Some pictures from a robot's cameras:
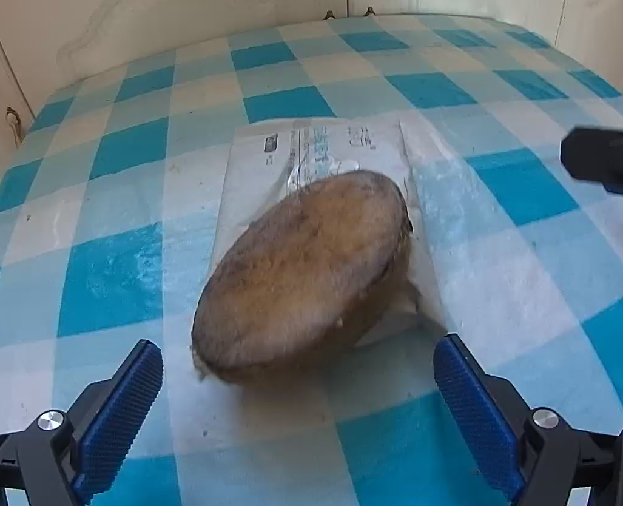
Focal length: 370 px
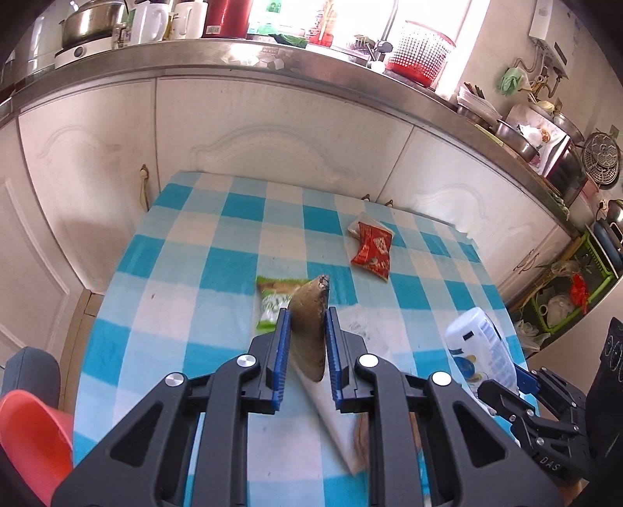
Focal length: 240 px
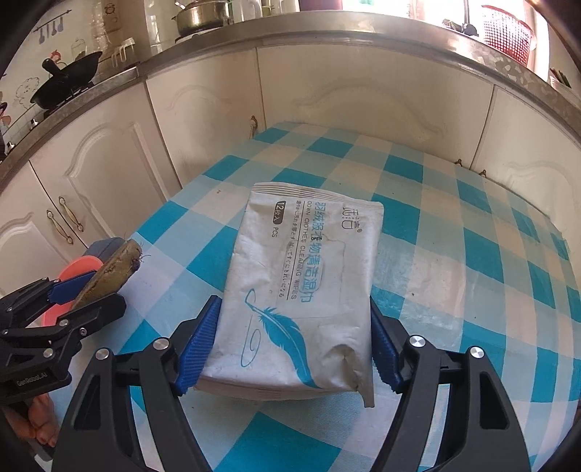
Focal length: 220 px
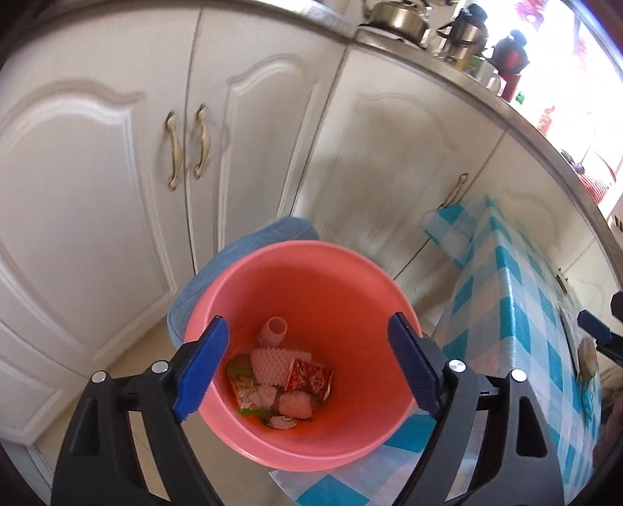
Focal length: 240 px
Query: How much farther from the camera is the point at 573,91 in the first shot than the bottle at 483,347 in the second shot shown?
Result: 136 millimeters
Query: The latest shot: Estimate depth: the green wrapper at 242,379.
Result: 309 millimeters
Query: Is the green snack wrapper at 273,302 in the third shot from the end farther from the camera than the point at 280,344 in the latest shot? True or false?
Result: False
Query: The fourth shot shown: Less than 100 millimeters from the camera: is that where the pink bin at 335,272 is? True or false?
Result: False
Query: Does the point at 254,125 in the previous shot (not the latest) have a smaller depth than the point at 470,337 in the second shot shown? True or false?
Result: False
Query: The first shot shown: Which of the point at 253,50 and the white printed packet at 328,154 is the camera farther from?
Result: The point at 253,50
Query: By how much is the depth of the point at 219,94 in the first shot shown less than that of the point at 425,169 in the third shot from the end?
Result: 120 millimeters
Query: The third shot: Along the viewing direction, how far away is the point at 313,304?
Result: 105 millimeters
